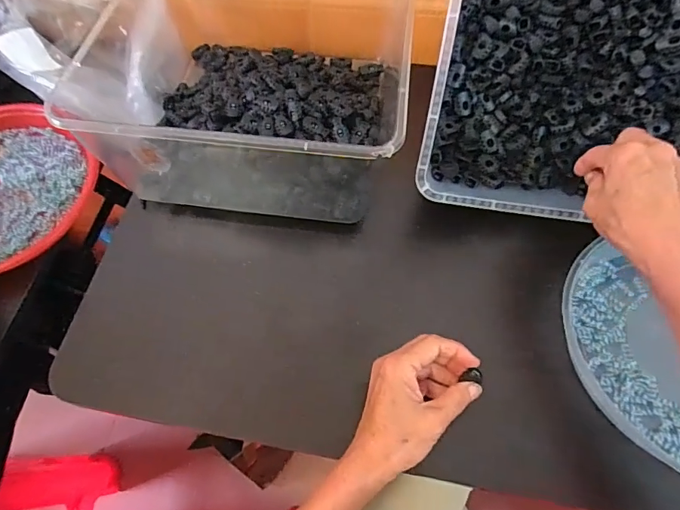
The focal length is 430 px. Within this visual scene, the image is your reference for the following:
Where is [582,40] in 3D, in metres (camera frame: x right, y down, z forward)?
(0.224, -0.200, 0.423)

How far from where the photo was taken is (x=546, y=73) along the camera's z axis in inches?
16.70

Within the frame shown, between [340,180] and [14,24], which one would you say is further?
[14,24]

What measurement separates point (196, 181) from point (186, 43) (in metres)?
0.26

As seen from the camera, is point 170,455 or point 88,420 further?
point 170,455

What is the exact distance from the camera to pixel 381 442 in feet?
1.03

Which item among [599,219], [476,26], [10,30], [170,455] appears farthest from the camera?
[170,455]

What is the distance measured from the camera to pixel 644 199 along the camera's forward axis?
0.33 meters

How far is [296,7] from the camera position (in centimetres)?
54.9

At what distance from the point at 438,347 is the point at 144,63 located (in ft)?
1.45

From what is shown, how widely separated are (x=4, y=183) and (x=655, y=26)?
691 millimetres

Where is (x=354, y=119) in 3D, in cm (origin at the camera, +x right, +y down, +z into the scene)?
(1.3, -14.6, 46.6)

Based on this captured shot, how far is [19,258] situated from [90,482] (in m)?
0.72

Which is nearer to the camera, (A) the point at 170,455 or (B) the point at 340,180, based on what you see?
(B) the point at 340,180

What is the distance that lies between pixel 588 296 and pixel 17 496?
972 mm

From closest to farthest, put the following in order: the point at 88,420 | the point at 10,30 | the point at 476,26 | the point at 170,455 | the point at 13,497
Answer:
1. the point at 476,26
2. the point at 10,30
3. the point at 13,497
4. the point at 88,420
5. the point at 170,455

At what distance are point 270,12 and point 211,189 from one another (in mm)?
276

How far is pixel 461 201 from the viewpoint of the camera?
0.41m

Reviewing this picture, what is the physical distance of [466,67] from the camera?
1.372ft

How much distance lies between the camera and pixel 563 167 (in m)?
0.43

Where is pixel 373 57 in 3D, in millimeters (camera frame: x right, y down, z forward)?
(43, -262, 579)

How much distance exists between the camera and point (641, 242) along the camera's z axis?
1.047ft

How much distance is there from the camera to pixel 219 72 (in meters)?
0.54
